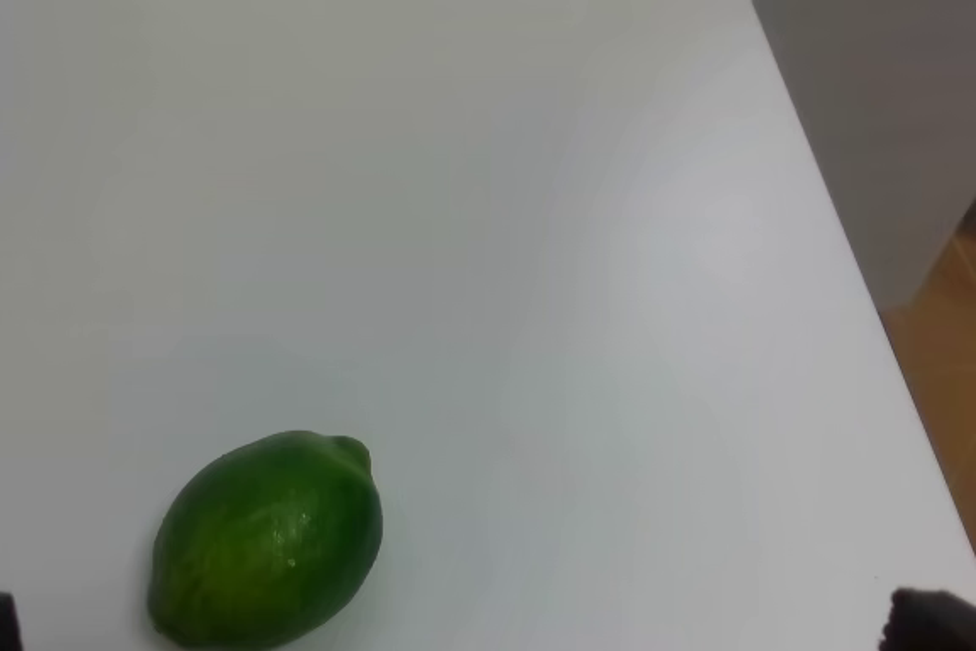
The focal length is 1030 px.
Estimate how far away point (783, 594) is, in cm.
39.3
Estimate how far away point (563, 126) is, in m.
0.530
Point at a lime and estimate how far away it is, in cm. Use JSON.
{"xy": [270, 538], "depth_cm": 33.5}
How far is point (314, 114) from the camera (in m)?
0.532
